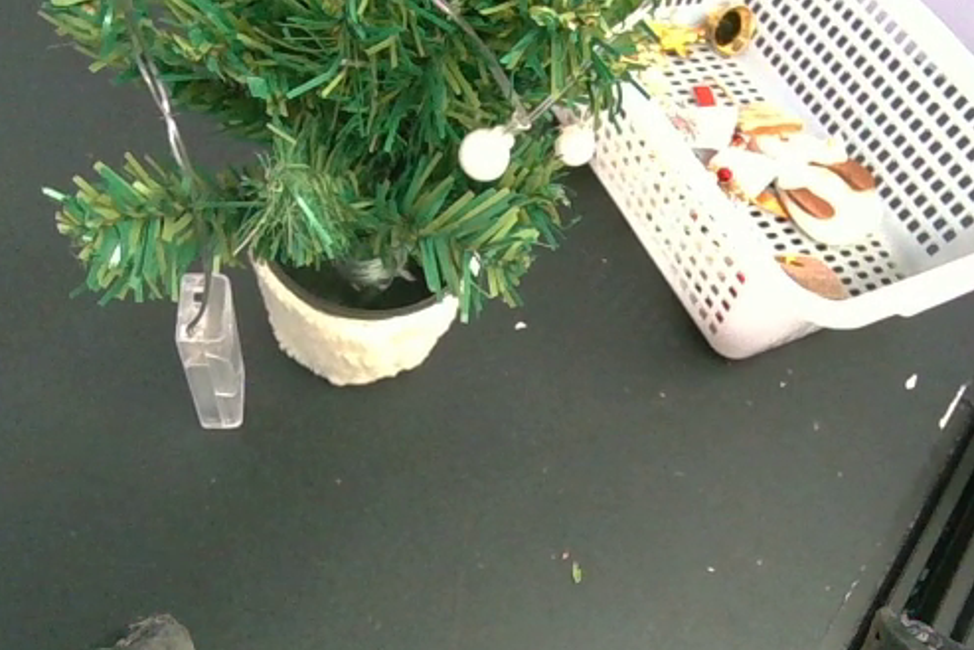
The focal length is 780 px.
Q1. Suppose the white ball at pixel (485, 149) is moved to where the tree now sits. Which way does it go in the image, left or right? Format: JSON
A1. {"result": "left"}

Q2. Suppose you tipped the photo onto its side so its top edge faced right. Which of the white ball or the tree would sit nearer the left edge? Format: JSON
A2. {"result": "the white ball"}

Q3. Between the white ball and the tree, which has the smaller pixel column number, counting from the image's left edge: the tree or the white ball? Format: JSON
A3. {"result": "the tree"}

